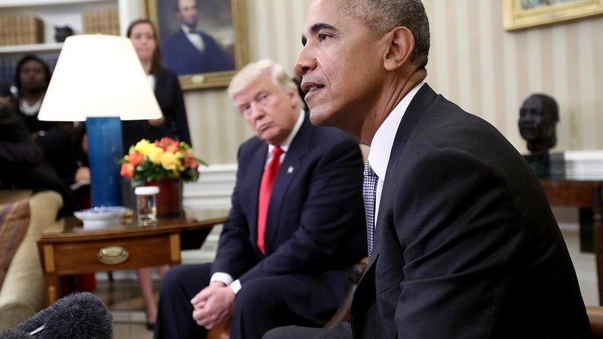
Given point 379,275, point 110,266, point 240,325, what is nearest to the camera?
point 379,275

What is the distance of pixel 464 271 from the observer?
1.05 metres

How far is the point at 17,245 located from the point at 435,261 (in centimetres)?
253

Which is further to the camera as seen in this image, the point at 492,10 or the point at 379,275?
the point at 492,10

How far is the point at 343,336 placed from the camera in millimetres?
1733

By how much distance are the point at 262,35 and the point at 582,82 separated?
2558 millimetres

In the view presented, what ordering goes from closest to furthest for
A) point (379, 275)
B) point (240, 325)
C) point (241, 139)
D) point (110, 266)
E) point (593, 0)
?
point (379, 275) → point (240, 325) → point (110, 266) → point (593, 0) → point (241, 139)

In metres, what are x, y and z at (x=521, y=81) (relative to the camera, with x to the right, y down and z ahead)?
(1.44, -0.58, 4.48)

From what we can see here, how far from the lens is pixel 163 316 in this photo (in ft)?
9.11

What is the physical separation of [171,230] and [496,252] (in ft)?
6.84

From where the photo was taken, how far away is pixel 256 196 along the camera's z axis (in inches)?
115

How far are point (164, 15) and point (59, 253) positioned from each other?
3208 mm

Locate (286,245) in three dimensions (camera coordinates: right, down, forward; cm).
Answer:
(-6, 30, 267)

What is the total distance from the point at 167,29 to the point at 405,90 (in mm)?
4506

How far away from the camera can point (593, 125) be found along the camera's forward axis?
13.5 ft

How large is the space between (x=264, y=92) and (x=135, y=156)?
0.70 meters

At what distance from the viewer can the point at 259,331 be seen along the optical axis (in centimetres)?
243

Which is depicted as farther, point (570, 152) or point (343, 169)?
point (570, 152)

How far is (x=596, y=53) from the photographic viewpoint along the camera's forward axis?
411 centimetres

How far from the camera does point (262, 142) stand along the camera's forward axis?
3.08 m

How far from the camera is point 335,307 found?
8.39 ft

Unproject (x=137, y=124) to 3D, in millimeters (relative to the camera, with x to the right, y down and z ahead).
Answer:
(-1042, -285, 4357)

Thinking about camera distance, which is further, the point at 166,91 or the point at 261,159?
the point at 166,91
